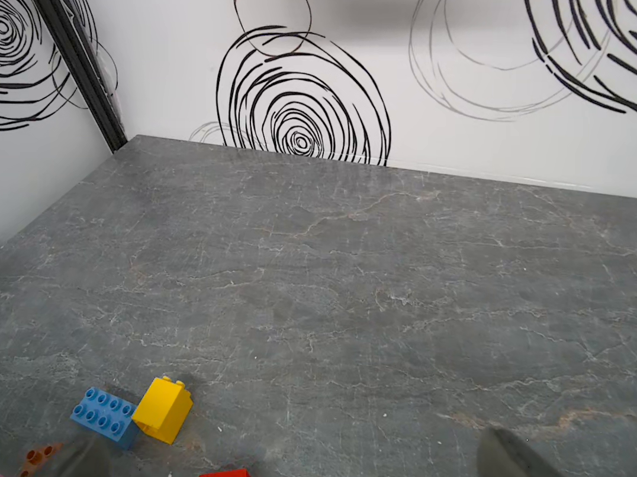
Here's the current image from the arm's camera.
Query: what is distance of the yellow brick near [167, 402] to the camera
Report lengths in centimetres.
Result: 36.0 cm
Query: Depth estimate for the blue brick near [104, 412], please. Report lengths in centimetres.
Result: 37.6 cm
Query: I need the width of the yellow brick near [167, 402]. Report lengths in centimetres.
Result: 4.2 cm
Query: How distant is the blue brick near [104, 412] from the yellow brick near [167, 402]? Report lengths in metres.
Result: 0.069 m
